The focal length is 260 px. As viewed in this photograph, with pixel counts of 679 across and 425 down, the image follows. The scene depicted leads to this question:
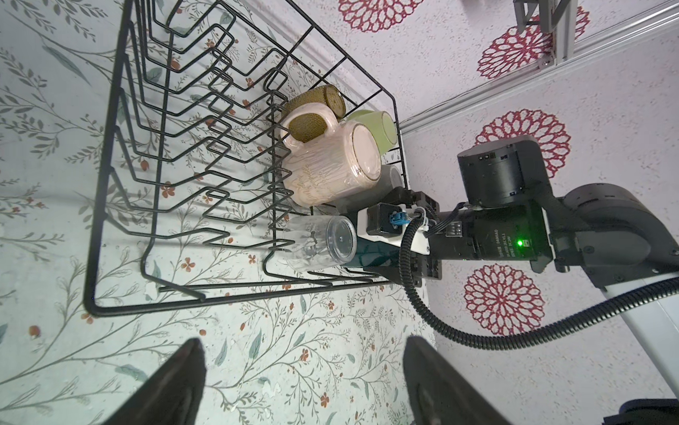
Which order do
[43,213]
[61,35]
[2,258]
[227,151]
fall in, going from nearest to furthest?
[2,258]
[43,213]
[61,35]
[227,151]

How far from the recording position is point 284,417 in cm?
33.6

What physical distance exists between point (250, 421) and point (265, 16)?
1.980 feet

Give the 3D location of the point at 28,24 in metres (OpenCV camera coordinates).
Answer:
(-0.272, -0.155, 0.192)

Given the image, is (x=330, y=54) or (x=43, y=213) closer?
(x=43, y=213)

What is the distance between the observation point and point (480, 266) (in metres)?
0.78

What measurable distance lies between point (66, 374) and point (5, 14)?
11.14 inches

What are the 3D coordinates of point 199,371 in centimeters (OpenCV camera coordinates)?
(-5.1, 5.4, 9.3)

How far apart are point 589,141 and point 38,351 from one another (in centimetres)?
97.7

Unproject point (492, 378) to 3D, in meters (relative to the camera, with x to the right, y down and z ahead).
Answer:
(0.387, 0.396, 0.750)

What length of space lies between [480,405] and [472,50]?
784 millimetres

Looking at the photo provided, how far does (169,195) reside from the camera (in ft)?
0.87

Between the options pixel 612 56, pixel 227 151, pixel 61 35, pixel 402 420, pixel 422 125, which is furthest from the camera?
pixel 422 125

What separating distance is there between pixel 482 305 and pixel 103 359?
0.82 meters

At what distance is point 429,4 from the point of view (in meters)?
0.53

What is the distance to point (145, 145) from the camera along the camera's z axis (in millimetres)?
255

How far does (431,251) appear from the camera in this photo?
34.6 centimetres

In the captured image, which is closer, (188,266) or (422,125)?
(188,266)

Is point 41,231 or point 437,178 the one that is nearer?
point 41,231

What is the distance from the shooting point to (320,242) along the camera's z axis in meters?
0.34

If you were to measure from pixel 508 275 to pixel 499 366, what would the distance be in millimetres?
216

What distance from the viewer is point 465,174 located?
297 mm

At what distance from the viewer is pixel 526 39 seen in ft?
2.14
